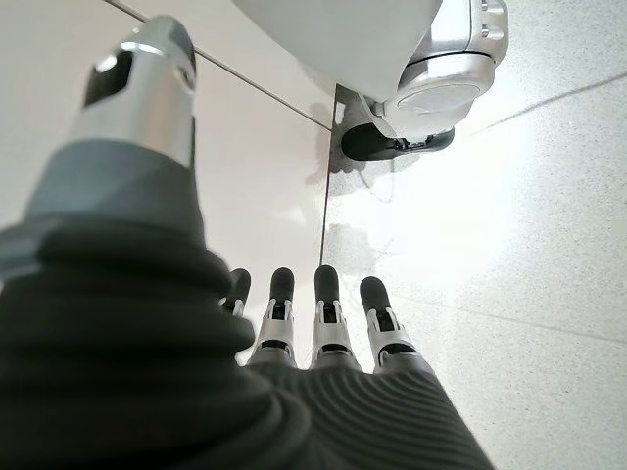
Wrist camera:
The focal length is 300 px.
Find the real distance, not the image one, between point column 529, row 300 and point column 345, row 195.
368 millimetres
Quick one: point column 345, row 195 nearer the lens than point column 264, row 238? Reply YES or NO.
NO
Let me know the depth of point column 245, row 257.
334 millimetres
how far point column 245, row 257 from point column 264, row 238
46 millimetres
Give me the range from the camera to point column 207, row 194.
255 millimetres
